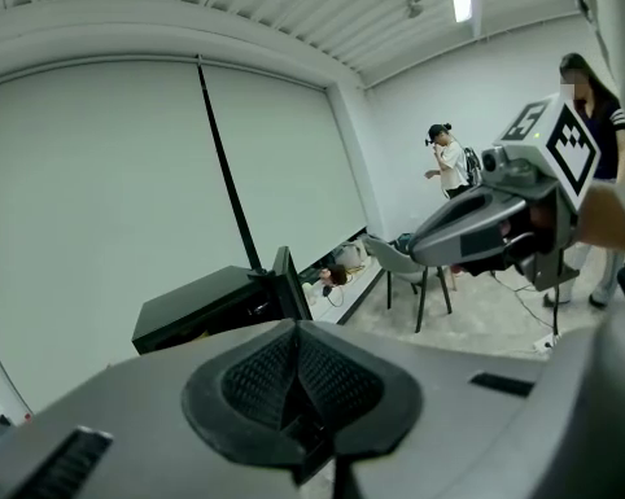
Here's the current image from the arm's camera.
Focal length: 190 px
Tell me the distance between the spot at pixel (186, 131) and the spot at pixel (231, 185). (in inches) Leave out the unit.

20.5

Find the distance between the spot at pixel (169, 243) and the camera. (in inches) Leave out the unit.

40.0

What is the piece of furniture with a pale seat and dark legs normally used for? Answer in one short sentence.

It is used for sitting on.

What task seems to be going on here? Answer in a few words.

Opening a black cabinet or appliance

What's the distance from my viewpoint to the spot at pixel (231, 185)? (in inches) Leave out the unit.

51.5

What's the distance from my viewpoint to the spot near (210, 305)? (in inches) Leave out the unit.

17.6

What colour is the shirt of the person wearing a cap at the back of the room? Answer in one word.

White

